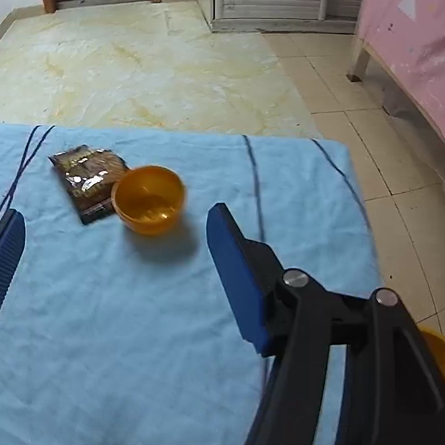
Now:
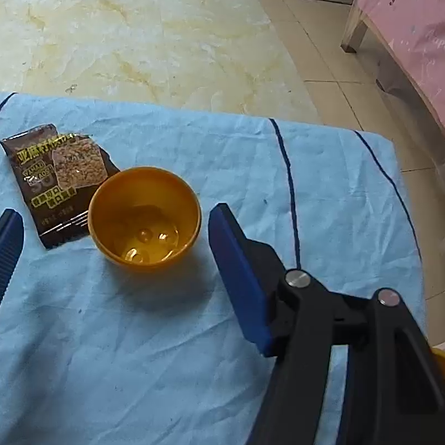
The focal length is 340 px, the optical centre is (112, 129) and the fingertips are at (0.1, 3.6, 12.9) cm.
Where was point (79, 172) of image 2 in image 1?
[106, 173]
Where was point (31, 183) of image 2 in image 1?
[72, 181]
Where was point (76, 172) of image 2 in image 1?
[103, 173]
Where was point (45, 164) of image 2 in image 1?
[82, 169]
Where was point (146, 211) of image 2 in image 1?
[153, 198]
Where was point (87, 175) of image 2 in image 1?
[111, 175]
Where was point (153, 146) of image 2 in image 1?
[156, 156]
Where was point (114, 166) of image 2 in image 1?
[128, 168]
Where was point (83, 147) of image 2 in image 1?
[107, 157]
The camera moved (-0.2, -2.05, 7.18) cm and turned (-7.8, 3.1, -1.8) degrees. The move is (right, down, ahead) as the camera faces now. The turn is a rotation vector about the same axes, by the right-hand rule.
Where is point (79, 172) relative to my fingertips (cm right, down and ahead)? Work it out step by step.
Same point in image 1: (106, 173)
Lens distortion: small
Without the rotation = (106, 173) rotated by (7.8, -3.1, 1.8) degrees = (87, 126)
Disparity in y = 126 - 172 = -46 px
Pixels from centre = 126 - 129 = -3 px
Depth = (focal length * move down - pixels from centre * move ahead) / disparity = (340 * (-2.05) - (-3) * 7.18) / (-46) = (-697 - (-21.54)) / (-46) = -675.46 / (-46) = 14.7 cm
Right of the camera = (x - centre x) * depth / focal length = (79 - 112) * 14.7 / 340 = -1.4 cm
Down from the camera = (y - centre y) * depth / focal length = (172 - 129) * 14.7 / 340 = 1.9 cm
From the fingertips = (right, down, depth) - fingertips = (-1.4, 1.9, 14.7) - (0.1, 3.6, 12.9) = (-1.5, -1.7, 1.8) cm
Between the fingers? no
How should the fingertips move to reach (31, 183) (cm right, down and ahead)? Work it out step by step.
Same point in image 1: (72, 181)
Lens distortion: small
Without the rotation = (72, 181) rotated by (7.8, -3.1, 1.8) degrees = (53, 133)
Disparity in y = 133 - 183 = -50 px
Pixels from centre = 133 - 129 = 4 px
Depth = (focal length * move down - pixels from centre * move ahead) / disparity = (340 * (-2.05) - 4 * 7.18) / (-50) = (-697 - 28.72) / (-50) = -725.72 / (-50) = 14.5 cm
Right of the camera ~ -3.6 cm
Down from the camera ~ 2.4 cm
From the fingertips = (right, down, depth) - fingertips = (-3.6, 2.4, 14.5) - (0.1, 3.6, 12.9) = (-3.7, -1.2, 1.6) cm
Between the fingers? no
